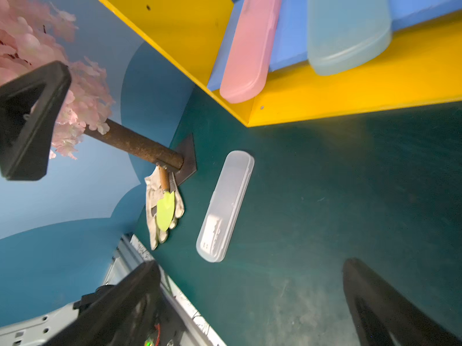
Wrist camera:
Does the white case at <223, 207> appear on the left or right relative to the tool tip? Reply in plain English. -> The lateral correction needed for the white case at <223, 207> is to the left.
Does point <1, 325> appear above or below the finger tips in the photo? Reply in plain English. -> Point <1, 325> appears below the finger tips in the photo.
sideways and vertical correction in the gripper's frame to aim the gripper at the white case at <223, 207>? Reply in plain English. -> The alignment correction needed for the white case at <223, 207> in the gripper frame is 2.0 inches to the left and 6.9 inches down.
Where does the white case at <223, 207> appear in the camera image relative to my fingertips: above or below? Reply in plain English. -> In the camera image, the white case at <223, 207> is above the fingertips.
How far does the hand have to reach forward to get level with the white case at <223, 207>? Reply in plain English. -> Ignoring sideways offset, the white case at <223, 207> is ahead of the fingertips along the gripper's axis by 10.5 inches.
